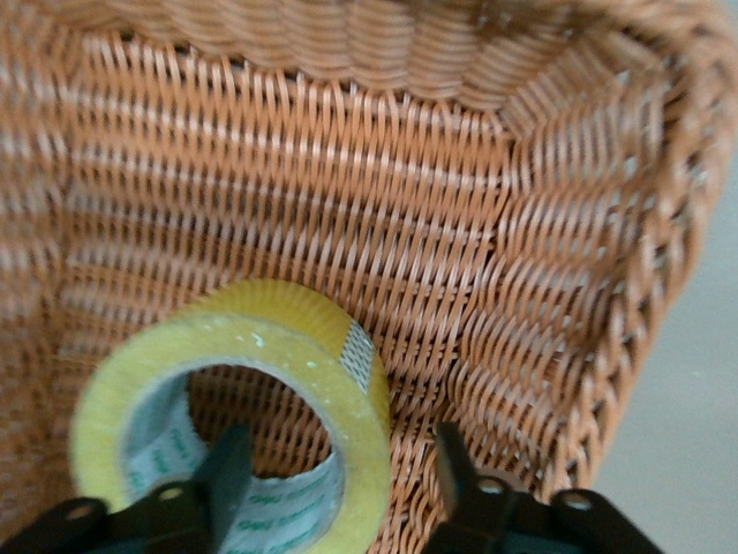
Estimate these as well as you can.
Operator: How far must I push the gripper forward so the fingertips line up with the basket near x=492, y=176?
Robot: Approximately 1.6 centimetres
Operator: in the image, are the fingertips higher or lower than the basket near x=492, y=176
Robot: Lower
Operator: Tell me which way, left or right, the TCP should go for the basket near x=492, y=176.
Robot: Right
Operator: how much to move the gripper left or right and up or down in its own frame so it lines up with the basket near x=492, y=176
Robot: Right: 5.7 centimetres, up: 9.7 centimetres
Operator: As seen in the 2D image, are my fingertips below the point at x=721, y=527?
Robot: No
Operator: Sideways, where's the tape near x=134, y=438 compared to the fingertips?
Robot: Left: 7.4 centimetres
